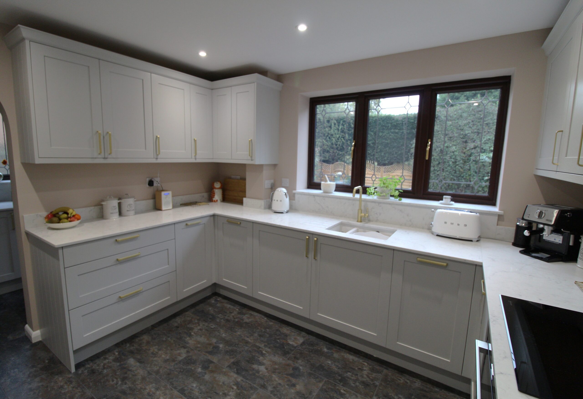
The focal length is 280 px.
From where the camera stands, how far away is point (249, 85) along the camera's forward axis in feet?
9.50

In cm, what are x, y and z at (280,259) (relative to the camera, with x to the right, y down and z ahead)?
(-10, 54, 253)

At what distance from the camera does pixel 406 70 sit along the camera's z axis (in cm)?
244

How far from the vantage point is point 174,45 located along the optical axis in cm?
240

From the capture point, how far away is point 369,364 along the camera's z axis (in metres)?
2.11

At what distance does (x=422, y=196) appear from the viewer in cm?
268

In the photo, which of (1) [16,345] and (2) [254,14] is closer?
(2) [254,14]

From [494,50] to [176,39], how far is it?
8.08 ft

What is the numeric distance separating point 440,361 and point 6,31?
3804mm

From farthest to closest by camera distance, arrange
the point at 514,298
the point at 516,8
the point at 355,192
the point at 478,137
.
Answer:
the point at 355,192, the point at 478,137, the point at 516,8, the point at 514,298

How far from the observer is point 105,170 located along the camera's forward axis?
8.68ft

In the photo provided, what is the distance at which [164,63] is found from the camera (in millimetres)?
2893

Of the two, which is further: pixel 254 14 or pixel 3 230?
pixel 3 230

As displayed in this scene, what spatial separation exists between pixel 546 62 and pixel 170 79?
3073 millimetres

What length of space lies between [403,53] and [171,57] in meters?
2.15

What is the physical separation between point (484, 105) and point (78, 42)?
326cm

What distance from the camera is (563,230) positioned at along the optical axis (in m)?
1.73

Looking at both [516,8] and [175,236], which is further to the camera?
[175,236]

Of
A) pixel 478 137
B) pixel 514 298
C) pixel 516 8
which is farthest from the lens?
pixel 478 137

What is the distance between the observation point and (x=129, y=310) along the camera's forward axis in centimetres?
228

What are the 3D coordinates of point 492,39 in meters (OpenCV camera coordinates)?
(1.50, -1.19, 2.09)

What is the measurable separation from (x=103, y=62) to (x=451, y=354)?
10.9 ft

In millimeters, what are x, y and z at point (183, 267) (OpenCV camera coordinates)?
(-1036, 649, 2686)
